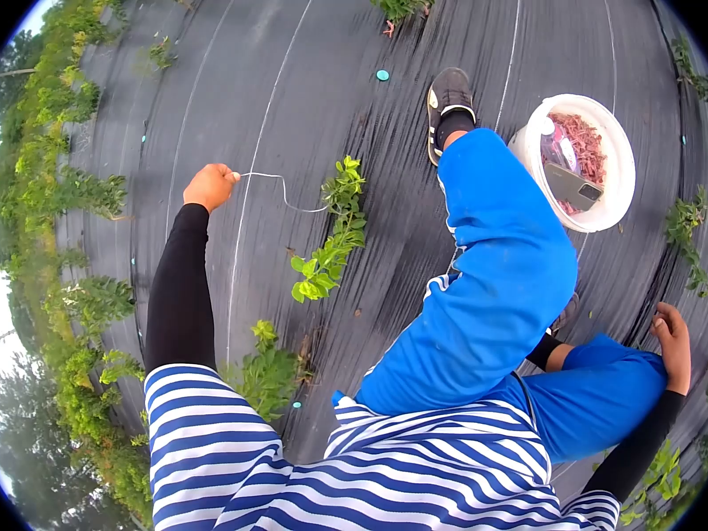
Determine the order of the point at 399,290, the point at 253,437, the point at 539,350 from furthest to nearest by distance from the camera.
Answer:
1. the point at 399,290
2. the point at 539,350
3. the point at 253,437

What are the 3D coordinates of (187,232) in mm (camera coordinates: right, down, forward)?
(-218, -44, 305)

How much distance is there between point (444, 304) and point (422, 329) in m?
0.051

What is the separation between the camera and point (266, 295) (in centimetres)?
79.3

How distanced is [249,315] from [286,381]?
0.880 ft

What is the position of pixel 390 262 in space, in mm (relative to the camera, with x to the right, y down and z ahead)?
(91, -7, 676)

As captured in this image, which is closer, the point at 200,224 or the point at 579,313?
the point at 200,224

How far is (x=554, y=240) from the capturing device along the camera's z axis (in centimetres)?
19.2

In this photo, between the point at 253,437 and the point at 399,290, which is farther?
the point at 399,290

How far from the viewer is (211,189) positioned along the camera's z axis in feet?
1.154

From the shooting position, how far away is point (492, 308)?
22.1 cm

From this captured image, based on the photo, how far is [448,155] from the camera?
0.356m

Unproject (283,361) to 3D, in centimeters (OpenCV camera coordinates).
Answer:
(-17.4, 23.5, 62.6)

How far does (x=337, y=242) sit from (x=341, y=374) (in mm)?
487

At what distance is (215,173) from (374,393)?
1.391 feet

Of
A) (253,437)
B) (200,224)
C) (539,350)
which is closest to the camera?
(253,437)

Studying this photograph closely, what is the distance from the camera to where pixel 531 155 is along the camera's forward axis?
34.9cm

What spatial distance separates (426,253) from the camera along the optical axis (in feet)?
2.144

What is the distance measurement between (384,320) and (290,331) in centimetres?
29.8

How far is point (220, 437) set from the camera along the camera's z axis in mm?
188

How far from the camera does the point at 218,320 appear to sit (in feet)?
3.132

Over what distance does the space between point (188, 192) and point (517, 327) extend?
0.473 m
